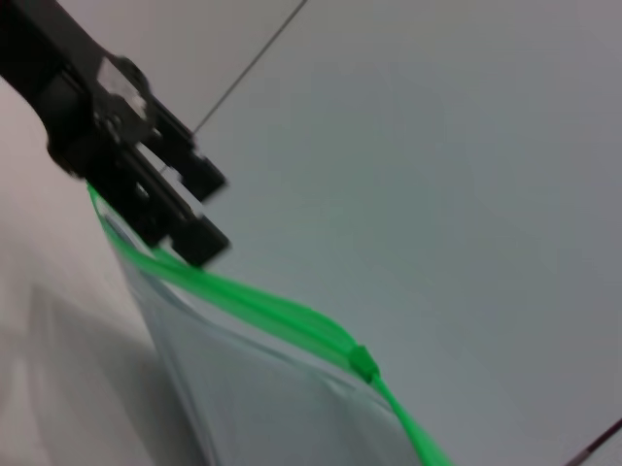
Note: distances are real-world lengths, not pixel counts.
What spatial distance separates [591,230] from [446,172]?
107 mm

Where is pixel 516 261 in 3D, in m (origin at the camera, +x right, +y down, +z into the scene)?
(0.138, 0.019, 0.411)

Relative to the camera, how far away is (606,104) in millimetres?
395

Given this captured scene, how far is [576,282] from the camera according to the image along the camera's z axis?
38.9 centimetres

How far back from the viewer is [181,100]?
1.839 ft

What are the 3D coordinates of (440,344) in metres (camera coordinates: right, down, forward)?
(0.091, 0.081, 0.434)

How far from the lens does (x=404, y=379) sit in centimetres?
44.7

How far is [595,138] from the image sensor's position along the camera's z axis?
0.396m

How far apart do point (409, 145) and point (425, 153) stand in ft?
0.048

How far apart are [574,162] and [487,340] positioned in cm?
13.5

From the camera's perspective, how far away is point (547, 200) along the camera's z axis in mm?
406

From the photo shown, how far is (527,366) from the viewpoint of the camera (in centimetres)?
40.1

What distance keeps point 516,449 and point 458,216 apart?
0.165m

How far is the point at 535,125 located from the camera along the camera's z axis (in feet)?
1.363

